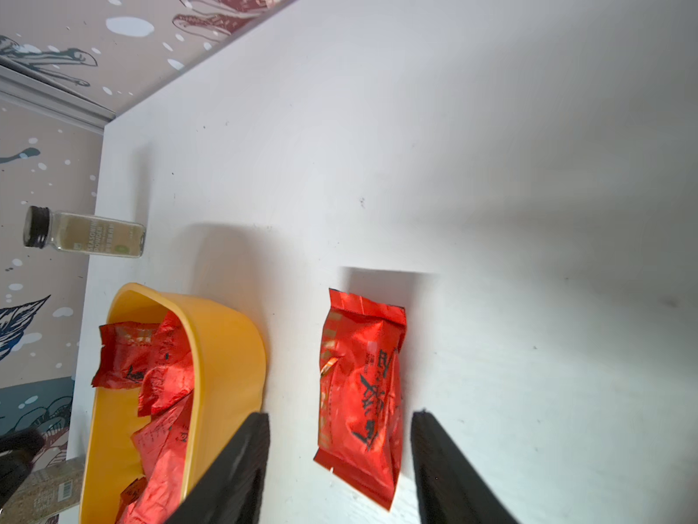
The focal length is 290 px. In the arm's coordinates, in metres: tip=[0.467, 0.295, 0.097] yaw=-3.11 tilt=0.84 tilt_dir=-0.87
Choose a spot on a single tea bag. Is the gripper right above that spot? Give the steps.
Single tea bag: at (361, 394)
Going straight down, the gripper lands at: (424, 379)
Error right in the picture ≈ -0.030 m
Error up in the picture ≈ -0.008 m
Picture right, in the arm's axes = (cos(yaw), sin(yaw)) = (cos(-3.11), sin(-3.11)) = (-1.000, -0.032)
Picture up, in the arm's axes = (-sin(yaw), cos(yaw)) = (0.032, -1.000)
Move = error right × picture right + error up × picture up = -0.030 × (-1.000, -0.032) + (-0.008) × (0.032, -1.000) = (0.030, 0.009) m
Goal = tip + move = (0.467, 0.295) + (0.030, 0.009) = (0.497, 0.304) m
Distance to move = √(0.030² + 0.009²) = 0.031 m
Lined up (within 0.02 m)? 0.031 ≥ 0.02, so no
